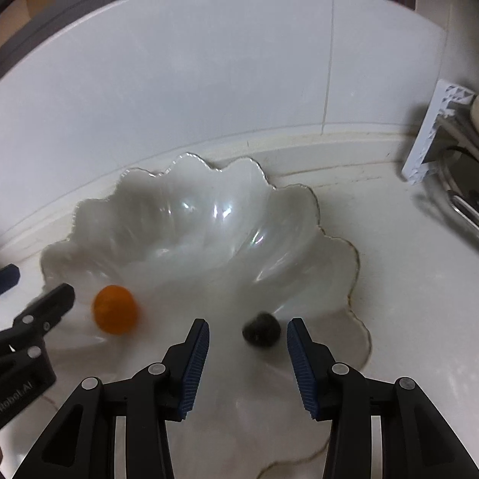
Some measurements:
Input: To put the orange fruit at (114, 306) at the image centre by turning the camera, should the camera turn left or right?
Output: left
Input: After mirroring the image left-to-right, would the orange fruit at (114, 306) sit to the right or left of the blueberry?
Output: right
